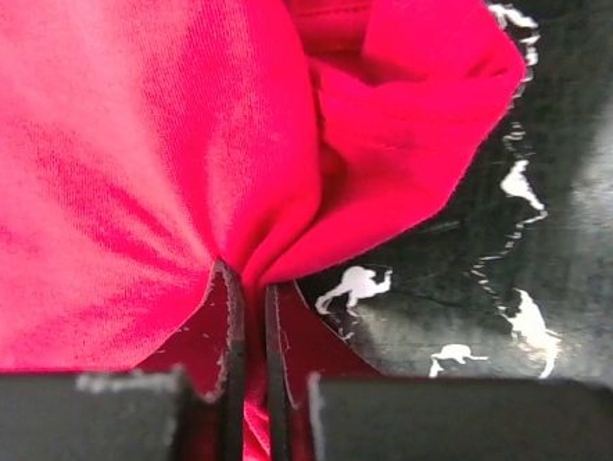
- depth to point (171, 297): 146 millimeters.
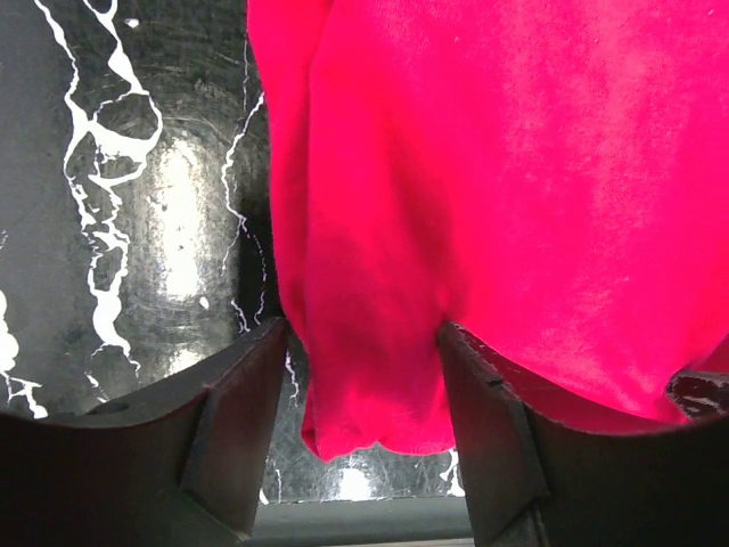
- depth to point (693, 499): 41 millimeters.
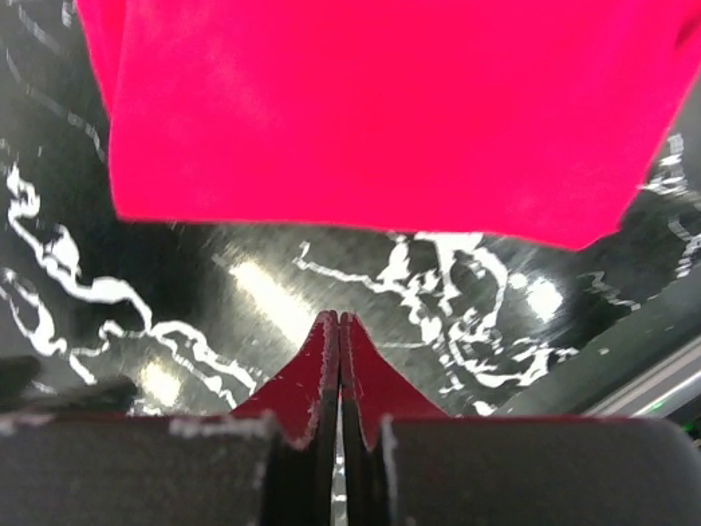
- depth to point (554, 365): 249 millimeters.
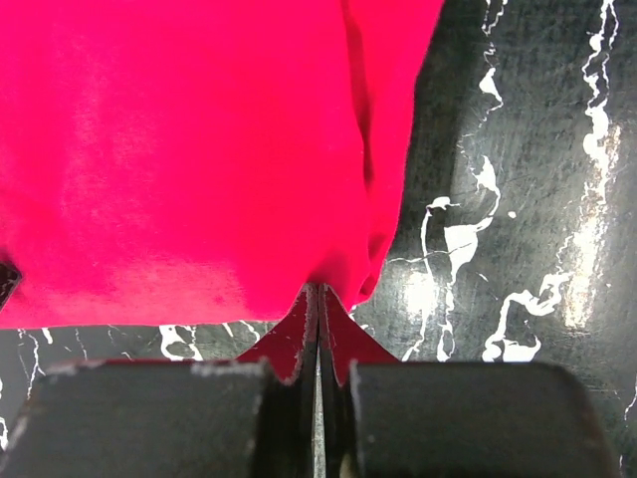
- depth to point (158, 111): 144 millimeters.
